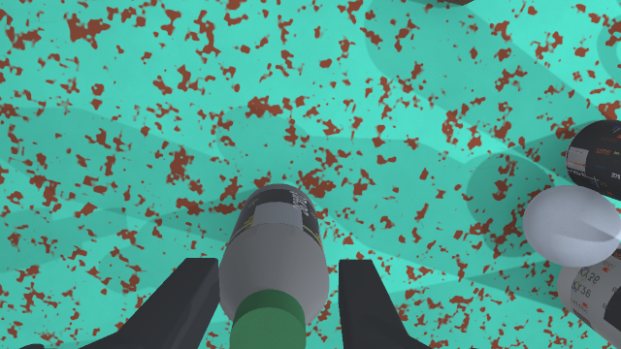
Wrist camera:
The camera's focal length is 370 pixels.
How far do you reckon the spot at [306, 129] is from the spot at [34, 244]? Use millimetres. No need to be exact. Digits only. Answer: 216
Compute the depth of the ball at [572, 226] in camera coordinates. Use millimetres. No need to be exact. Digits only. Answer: 236
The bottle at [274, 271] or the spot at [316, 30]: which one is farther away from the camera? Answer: spot at [316, 30]
